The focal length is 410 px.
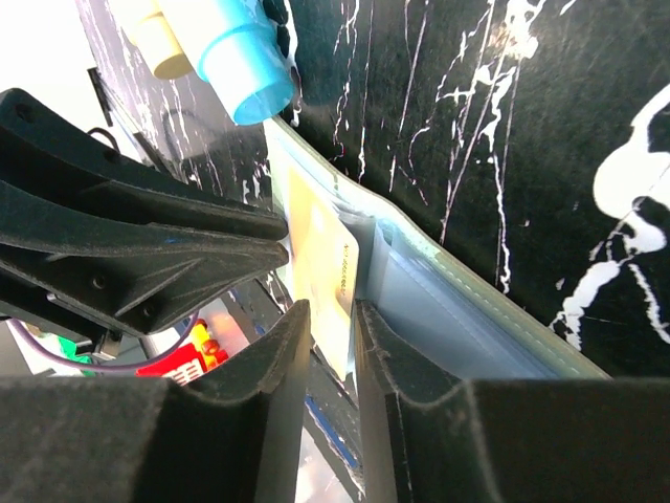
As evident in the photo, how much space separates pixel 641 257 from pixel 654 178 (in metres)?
0.015

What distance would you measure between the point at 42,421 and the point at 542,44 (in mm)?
89

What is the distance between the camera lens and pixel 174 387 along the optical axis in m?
0.036

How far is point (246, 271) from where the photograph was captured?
0.619 feet

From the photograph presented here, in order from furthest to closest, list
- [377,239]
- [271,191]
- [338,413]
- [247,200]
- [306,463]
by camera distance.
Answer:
1. [306,463]
2. [338,413]
3. [247,200]
4. [271,191]
5. [377,239]

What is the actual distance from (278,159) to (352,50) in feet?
0.204

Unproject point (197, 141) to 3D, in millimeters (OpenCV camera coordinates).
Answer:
(-98, -81, 290)

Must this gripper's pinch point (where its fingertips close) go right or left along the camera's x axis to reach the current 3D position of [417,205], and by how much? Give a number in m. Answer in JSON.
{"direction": "right", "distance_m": 0.025}

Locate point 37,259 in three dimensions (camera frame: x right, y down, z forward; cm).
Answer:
(-11.1, 0.1, 15.1)

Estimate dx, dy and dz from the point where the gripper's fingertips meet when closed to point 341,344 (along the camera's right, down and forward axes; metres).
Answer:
(0.004, 0.017, 0.023)

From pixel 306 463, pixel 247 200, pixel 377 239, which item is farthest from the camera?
pixel 306 463

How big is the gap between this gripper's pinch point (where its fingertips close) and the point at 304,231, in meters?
0.038

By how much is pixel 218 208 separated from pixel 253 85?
64 millimetres

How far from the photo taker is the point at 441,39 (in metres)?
0.091

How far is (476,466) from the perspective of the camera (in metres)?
0.034

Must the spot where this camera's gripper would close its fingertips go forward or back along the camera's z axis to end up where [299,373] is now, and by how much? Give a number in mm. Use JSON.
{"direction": "back", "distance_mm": 41}

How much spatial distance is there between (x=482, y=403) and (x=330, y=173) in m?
0.116

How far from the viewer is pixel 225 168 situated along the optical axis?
10.16 inches

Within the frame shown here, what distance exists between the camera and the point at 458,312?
10.7 centimetres

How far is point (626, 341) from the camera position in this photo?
0.081m

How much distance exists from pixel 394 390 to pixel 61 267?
14.9cm

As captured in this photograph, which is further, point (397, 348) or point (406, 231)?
point (406, 231)

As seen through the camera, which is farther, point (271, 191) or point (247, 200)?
point (247, 200)

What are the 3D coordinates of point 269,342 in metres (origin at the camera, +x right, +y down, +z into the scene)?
(-0.016, 0.021, 0.101)

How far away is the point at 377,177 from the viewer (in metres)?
0.130

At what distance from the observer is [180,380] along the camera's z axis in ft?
2.201

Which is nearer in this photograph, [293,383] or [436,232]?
[293,383]
